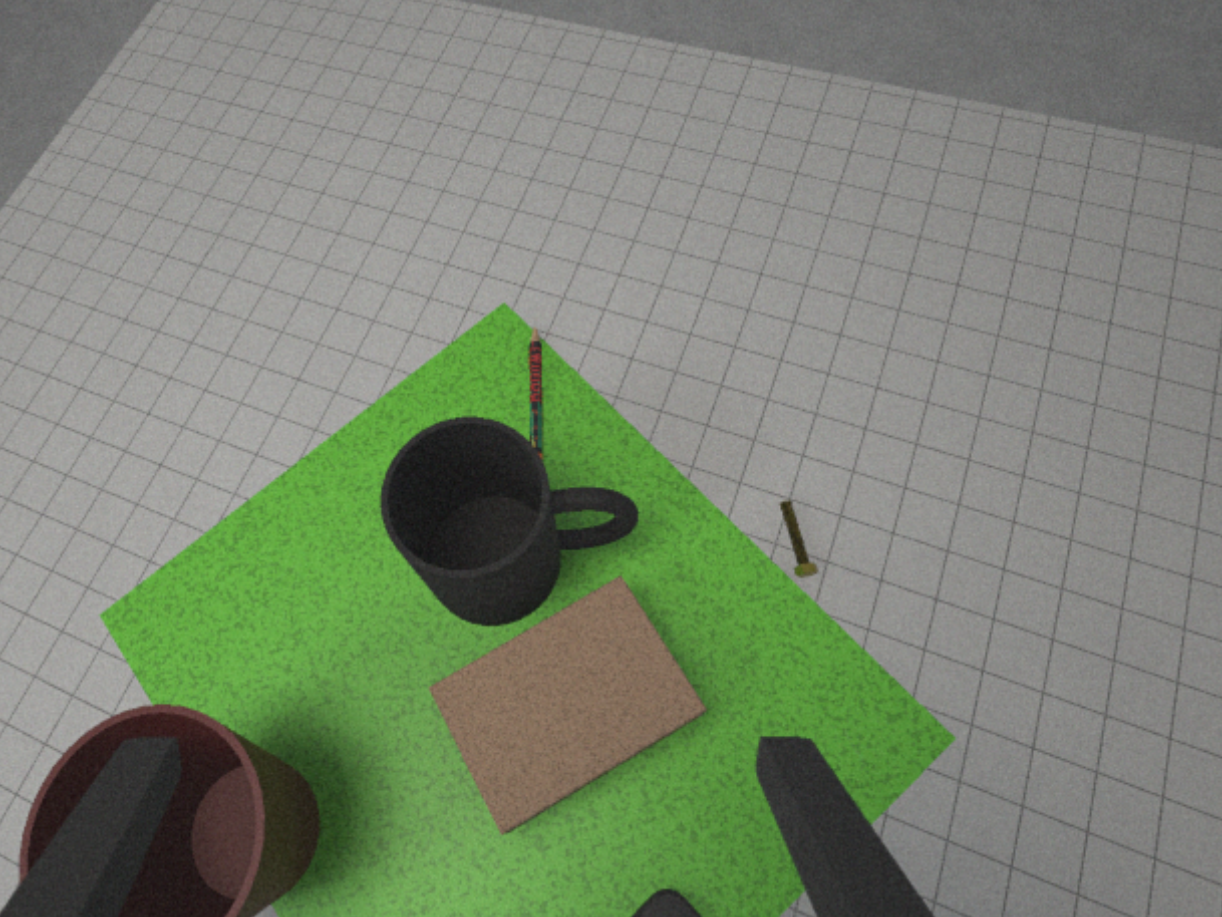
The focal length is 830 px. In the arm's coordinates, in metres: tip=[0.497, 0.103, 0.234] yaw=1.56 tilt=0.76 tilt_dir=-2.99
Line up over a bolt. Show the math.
Bolt: at (797, 542)
Spot straight below the gripper: (559, 787)
Offset right in the image ≈ 0.117 m
Offset up in the image ≈ 0.109 m
Image right, in the arm's axes = (cos(yaw), sin(yaw)) = (cos(1.56), sin(1.56)) = (0.011, 1.000)
Image up, in the arm's axes = (-sin(yaw), cos(yaw)) = (-1.000, 0.011)
Move = offset right × image right + offset up × image up = 0.117 × (0.011, 1.000) + 0.109 × (-1.000, 0.011) = (-0.108, 0.118) m
Goal = tip + move = (0.497, 0.103) + (-0.108, 0.118) = (0.389, 0.221) m
Distance to move = √((-0.108)² + 0.118²) = 0.160 m
Lined up already (within 0.02 m)? 0.160 ≥ 0.02, so no
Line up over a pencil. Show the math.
Pencil: at (536, 394)
Spot straight below the gripper: (559, 787)
Offset right in the image ≈ -0.007 m
Offset up in the image ≈ 0.196 m
Image right, in the arm's axes = (cos(yaw), sin(yaw)) = (cos(1.56), sin(1.56)) = (0.011, 1.000)
Image up, in the arm's axes = (-sin(yaw), cos(yaw)) = (-1.000, 0.011)
Move = offset right × image right + offset up × image up = -0.007 × (0.011, 1.000) + 0.196 × (-1.000, 0.011) = (-0.196, -0.005) m
Goal = tip + move = (0.497, 0.103) + (-0.196, -0.005) = (0.301, 0.098) m
Distance to move = √((-0.196)² + (-0.005)²) = 0.196 m
Lined up already (within 0.02 m)? 0.196 ≥ 0.02, so no
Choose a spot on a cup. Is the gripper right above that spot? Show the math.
Cup: at (195, 819)
Spot straight below the gripper: (559, 787)
Offset right in the image ≈ -0.170 m
Offset up in the image ≈ -0.012 m
Image right, in the arm's axes = (cos(yaw), sin(yaw)) = (cos(1.56), sin(1.56)) = (0.011, 1.000)
Image up, in the arm's axes = (-sin(yaw), cos(yaw)) = (-1.000, 0.011)
Move = offset right × image right + offset up × image up = -0.170 × (0.011, 1.000) + (-0.012) × (-1.000, 0.011) = (0.010, -0.170) m
Goal = tip + move = (0.497, 0.103) + (0.010, -0.170) = (0.507, -0.067) m
Distance to move = √(0.010² + (-0.170)²) = 0.170 m
Lined up (within 0.02 m)? 0.170 ≥ 0.02, so no
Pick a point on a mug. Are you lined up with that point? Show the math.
Mug: at (484, 514)
Spot straight below the gripper: (559, 787)
Offset right in the image ≈ -0.035 m
Offset up in the image ≈ 0.131 m
Image right, in the arm's axes = (cos(yaw), sin(yaw)) = (cos(1.56), sin(1.56)) = (0.011, 1.000)
Image up, in the arm's axes = (-sin(yaw), cos(yaw)) = (-1.000, 0.011)
Move = offset right × image right + offset up × image up = -0.035 × (0.011, 1.000) + 0.131 × (-1.000, 0.011) = (-0.131, -0.034) m
Goal = tip + move = (0.497, 0.103) + (-0.131, -0.034) = (0.366, 0.069) m
Distance to move = √((-0.131)² + (-0.034)²) = 0.135 m
Lined up (within 0.02 m)? 0.135 ≥ 0.02, so no
